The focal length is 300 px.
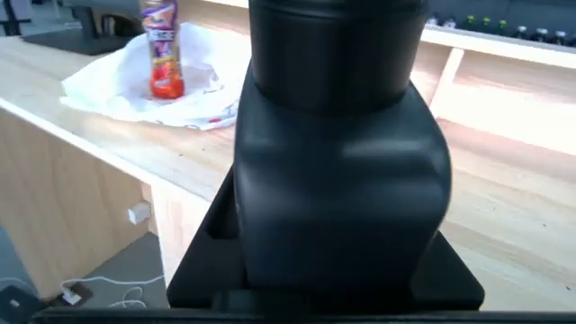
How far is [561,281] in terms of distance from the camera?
0.302 meters

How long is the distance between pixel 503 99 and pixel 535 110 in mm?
56

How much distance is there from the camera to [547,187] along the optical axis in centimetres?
44.4

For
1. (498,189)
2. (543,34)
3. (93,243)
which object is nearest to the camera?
(498,189)

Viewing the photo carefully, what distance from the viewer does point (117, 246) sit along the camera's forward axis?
142.2 centimetres

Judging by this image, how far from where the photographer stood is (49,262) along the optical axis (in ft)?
3.874

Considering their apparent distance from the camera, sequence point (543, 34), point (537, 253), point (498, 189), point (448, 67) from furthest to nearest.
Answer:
point (543, 34) → point (448, 67) → point (498, 189) → point (537, 253)

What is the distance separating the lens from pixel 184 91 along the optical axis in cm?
63.5

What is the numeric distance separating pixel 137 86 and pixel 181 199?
381 mm

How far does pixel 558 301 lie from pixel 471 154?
0.909 feet

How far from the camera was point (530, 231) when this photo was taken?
360mm

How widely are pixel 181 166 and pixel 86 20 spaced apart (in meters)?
0.788

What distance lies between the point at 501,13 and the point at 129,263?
7.877 ft

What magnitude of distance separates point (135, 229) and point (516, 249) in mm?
1541

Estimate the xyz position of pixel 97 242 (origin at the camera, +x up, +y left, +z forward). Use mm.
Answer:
(-356, 847, 1328)

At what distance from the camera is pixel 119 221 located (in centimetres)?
138.5

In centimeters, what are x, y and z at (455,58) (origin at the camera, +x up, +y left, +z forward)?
(18.5, -29.7, 52.2)

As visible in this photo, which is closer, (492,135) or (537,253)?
(537,253)

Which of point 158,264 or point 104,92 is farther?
point 158,264

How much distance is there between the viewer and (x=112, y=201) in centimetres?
131.6

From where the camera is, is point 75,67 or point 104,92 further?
point 75,67

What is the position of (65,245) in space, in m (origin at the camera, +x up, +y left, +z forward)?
(-0.335, 0.904, 1.210)

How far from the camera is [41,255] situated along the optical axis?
114.9cm
